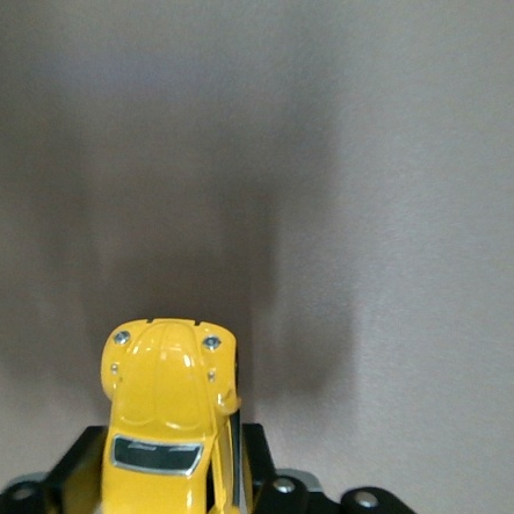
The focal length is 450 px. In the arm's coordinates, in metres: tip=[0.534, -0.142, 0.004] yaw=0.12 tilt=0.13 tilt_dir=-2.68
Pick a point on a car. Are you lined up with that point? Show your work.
Car: at (171, 441)
Where the gripper would land: (172, 443)
Offset right in the picture: about 0.006 m
Offset up in the picture: about 0.019 m
Picture right, in the arm's axes = (cos(yaw), sin(yaw)) = (cos(0.12), sin(0.12)) = (0.993, 0.120)
Picture up, in the arm's axes = (-sin(yaw), cos(yaw)) = (-0.120, 0.993)
Move = offset right * picture right + offset up * picture up = 0.006 * (0.993, 0.120) + 0.019 * (-0.120, 0.993) = (0.004, 0.020) m
Target = tip + move = (0.534, -0.142) + (0.004, 0.020) = (0.538, -0.122) m
Distance to move = sqrt(0.004^2 + 0.020^2) = 0.02040 m
Lined up (within 0.02 m)? 0.02040 >= 0.02, so no
